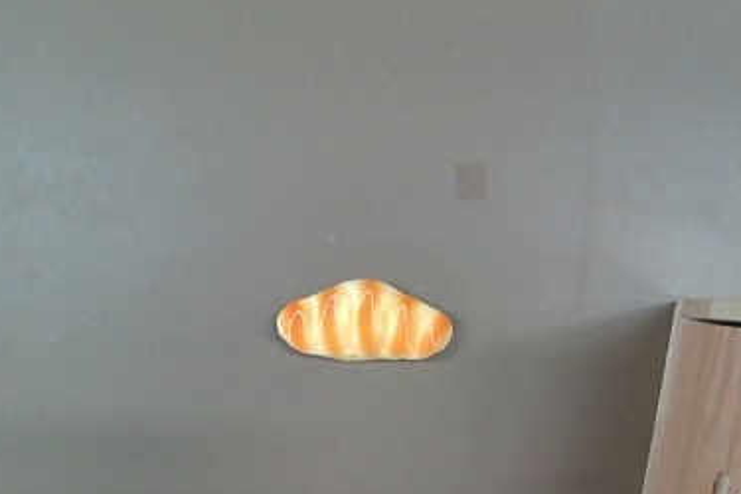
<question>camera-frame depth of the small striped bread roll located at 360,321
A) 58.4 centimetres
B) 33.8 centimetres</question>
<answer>A) 58.4 centimetres</answer>
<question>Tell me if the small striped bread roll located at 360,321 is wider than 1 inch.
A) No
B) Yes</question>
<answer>B) Yes</answer>
